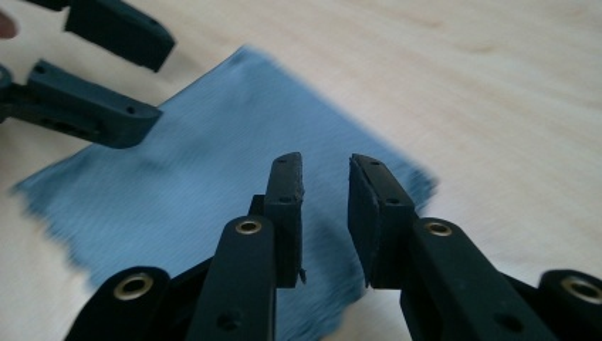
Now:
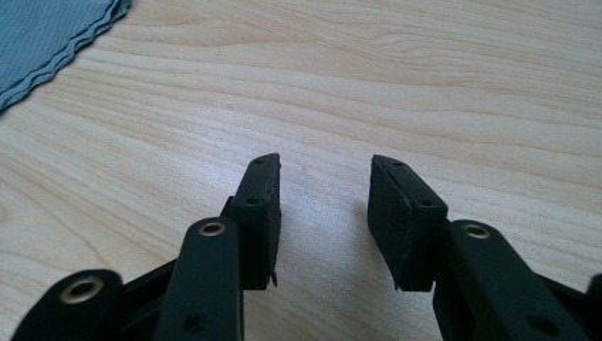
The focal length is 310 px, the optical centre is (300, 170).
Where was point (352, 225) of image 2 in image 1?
moved
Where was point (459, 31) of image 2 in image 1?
out of view
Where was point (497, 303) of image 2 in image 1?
on the gripper
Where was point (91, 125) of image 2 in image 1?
out of view
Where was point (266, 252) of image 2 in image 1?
on the gripper
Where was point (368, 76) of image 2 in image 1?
out of view
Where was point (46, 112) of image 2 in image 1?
out of view
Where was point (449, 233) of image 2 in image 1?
on the gripper
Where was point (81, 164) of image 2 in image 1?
out of view
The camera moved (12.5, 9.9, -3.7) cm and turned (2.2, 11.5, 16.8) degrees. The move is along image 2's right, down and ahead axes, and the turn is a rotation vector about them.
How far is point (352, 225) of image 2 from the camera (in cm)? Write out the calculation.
Same point in image 1: it moved, so can't triangulate
Depth by eye ≈ 10.9 cm
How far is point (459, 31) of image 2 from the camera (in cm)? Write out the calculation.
Same point in image 1: out of view, so can't triangulate
Depth by eye ≈ 16.5 cm
